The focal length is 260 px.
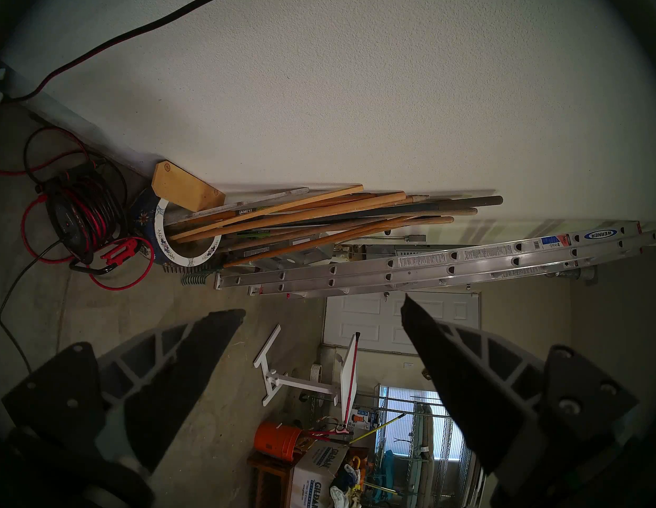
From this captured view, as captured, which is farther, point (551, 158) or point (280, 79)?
point (551, 158)

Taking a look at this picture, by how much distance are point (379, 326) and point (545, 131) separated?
393.3cm

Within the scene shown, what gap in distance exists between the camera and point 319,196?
103.3 cm

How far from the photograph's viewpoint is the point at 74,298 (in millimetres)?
814

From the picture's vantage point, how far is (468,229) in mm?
1384

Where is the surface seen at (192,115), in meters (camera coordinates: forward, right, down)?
(0.666, -0.386, -0.395)

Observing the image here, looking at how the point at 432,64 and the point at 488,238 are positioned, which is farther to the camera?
the point at 488,238

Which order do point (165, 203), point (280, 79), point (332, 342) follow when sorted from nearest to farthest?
1. point (280, 79)
2. point (165, 203)
3. point (332, 342)

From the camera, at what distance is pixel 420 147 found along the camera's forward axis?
731mm

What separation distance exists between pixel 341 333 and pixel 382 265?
316.8 centimetres

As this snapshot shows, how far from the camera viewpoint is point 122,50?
16.45 inches

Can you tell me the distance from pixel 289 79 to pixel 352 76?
14.2 cm

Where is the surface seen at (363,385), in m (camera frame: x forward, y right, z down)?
(4.152, 0.590, 2.178)

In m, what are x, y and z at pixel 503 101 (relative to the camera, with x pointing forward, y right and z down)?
(0.514, 0.406, -0.348)

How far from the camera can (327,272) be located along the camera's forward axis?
1530mm

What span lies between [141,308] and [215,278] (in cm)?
57.9

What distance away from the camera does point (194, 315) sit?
4.963ft

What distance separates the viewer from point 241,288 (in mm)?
1992

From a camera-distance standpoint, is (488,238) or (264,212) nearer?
(264,212)

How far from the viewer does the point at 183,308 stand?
1.422 m

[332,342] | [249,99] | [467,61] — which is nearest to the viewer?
[467,61]

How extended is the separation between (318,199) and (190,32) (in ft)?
2.331

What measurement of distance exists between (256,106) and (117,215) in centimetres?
66.6
